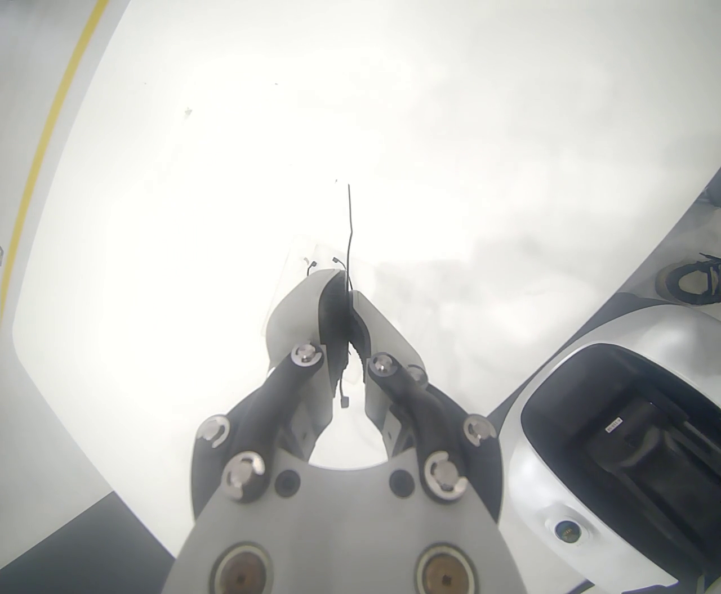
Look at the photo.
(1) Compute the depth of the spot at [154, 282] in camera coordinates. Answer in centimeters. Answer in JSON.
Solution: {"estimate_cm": 31.0}
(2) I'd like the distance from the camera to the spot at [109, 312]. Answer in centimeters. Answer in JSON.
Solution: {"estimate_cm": 33.8}
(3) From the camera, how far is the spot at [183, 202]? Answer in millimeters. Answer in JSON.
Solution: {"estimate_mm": 286}
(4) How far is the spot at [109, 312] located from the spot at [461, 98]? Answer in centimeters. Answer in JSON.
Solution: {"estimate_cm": 46.0}
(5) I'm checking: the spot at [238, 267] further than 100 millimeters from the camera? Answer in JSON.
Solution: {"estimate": true}
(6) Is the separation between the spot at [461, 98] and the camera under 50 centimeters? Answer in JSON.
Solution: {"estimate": true}
